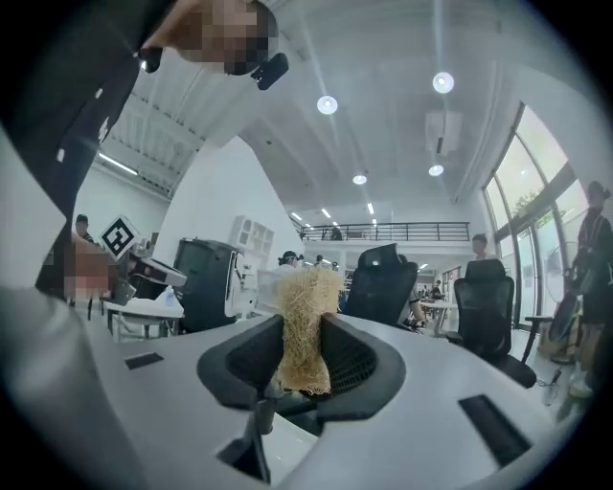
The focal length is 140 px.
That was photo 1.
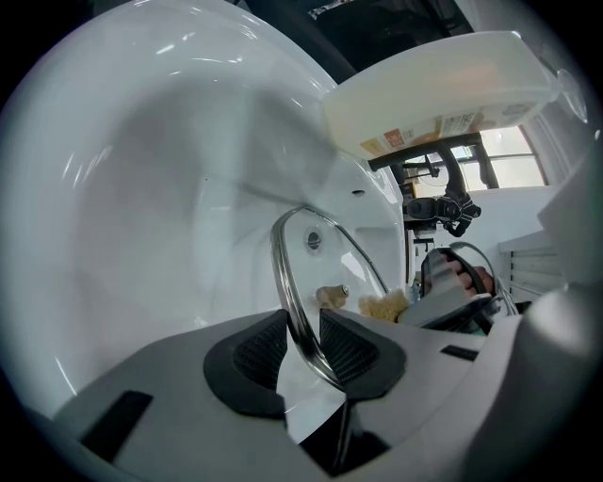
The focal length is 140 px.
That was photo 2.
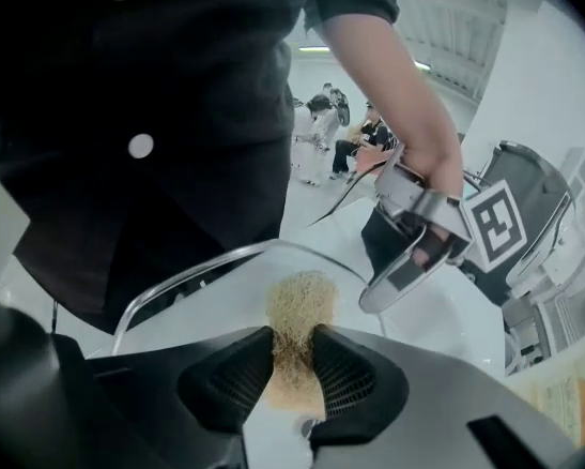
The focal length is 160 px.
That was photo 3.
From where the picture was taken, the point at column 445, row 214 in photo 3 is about 0.1 metres away.
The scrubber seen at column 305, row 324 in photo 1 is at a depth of 0.1 metres.
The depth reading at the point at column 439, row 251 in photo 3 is 0.1 metres.
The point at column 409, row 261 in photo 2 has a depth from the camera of 0.9 metres.
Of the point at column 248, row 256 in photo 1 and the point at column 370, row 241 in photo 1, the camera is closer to the point at column 248, row 256 in photo 1.
